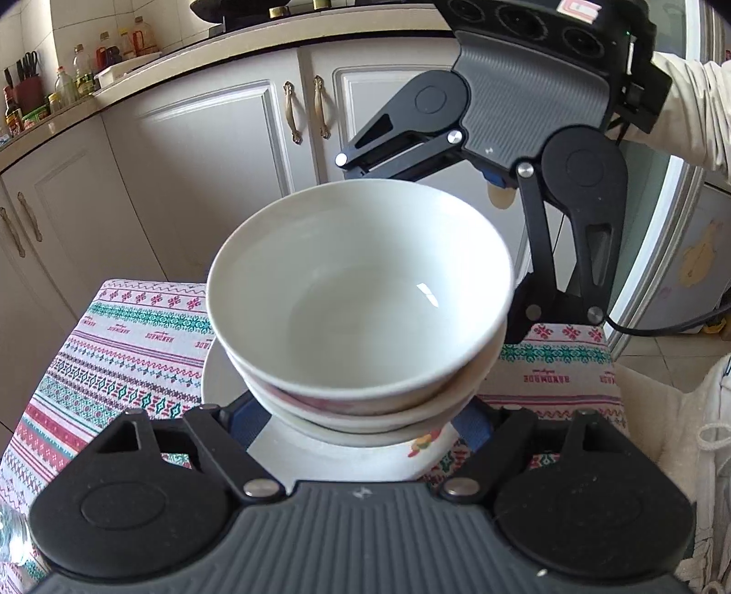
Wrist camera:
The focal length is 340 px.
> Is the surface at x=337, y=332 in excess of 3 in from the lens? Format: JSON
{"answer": true}
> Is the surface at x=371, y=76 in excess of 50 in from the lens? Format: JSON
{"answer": false}
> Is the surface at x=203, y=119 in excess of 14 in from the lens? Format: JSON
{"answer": true}
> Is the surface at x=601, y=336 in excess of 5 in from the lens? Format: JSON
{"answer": true}
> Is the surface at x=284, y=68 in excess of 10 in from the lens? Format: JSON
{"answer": true}
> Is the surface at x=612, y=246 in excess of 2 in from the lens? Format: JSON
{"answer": true}
